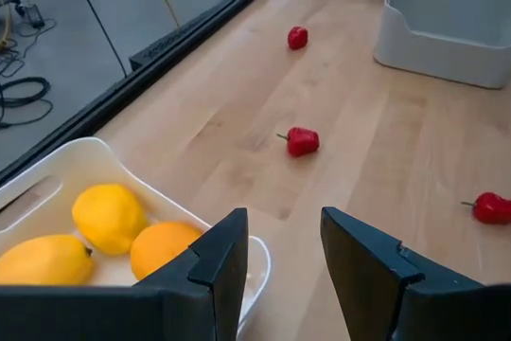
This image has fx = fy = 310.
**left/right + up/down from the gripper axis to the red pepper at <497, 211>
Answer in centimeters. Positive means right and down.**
(20.5, 6.8)

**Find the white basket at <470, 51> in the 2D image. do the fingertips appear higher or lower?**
Lower.

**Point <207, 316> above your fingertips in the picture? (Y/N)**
N.

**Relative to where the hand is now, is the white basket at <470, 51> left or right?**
right

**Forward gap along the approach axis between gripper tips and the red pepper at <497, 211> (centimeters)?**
14.7

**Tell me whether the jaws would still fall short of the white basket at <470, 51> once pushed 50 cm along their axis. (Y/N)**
N.

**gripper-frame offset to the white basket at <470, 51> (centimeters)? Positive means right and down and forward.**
(26.0, -7.0, 31.5)

